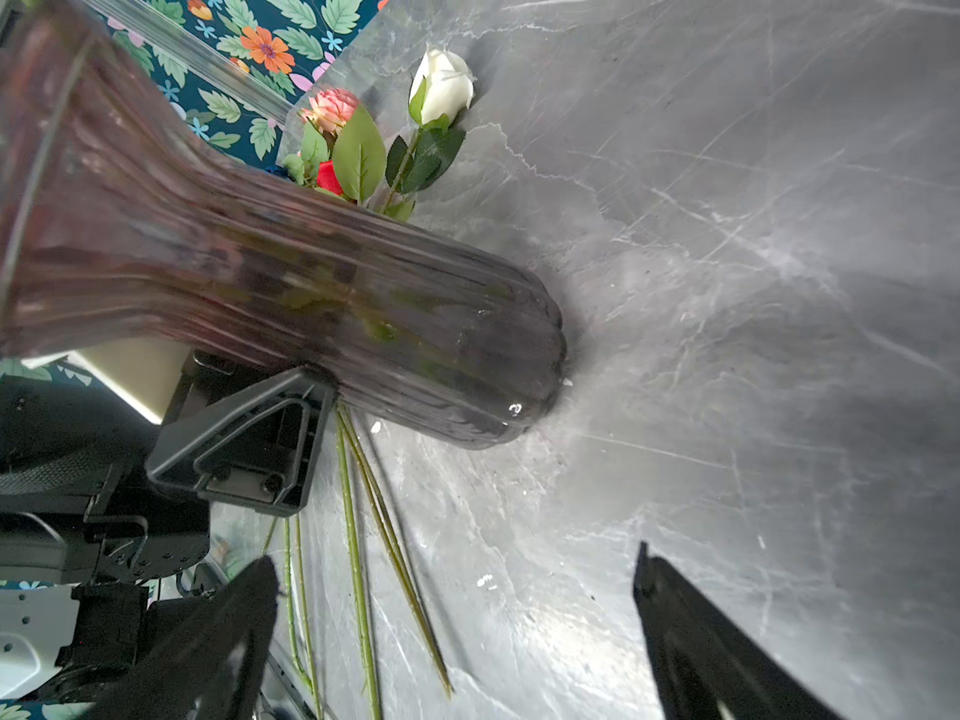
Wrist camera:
[request] Would pulling the vase to the left bring it closer to the centre of the photo?
[reply] no
[request] In standard pixel coordinates, does the white rose at (446,71) have a smaller x-coordinate than the vase?
[reply] no
